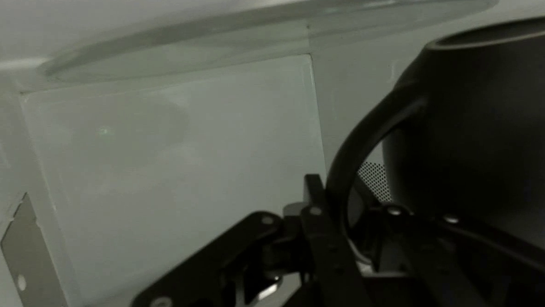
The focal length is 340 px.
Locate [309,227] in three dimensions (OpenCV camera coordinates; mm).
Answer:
(12, 24, 111)

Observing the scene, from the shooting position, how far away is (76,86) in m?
0.34

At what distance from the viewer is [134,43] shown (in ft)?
0.41

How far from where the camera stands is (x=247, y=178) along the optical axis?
0.46m

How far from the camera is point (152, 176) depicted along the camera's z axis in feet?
1.30

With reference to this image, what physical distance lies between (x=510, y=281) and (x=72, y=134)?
37.7cm

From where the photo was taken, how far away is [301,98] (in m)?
0.48

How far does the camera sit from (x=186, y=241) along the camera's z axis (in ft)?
1.40

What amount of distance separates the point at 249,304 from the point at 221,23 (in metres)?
0.10

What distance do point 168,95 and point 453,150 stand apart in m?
0.32

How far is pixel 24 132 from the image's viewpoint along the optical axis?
1.007 feet

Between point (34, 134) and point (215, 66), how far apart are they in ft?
0.64

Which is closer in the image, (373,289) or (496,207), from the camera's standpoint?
(373,289)

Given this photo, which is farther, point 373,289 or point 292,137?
point 292,137

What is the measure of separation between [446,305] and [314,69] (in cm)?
43.1

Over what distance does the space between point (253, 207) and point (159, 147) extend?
15.3 cm

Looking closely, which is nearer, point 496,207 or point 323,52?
point 496,207

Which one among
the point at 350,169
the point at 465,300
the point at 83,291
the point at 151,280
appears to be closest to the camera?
the point at 465,300

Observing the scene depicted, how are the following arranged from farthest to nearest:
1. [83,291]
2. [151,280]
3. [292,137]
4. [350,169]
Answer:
[292,137], [151,280], [83,291], [350,169]

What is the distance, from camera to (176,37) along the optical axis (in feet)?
0.42

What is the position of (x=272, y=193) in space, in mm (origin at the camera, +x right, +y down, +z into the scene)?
(0, 56, 482)

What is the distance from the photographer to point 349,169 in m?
0.14

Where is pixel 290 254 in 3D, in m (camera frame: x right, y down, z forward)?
(0.006, 0.037, 0.123)
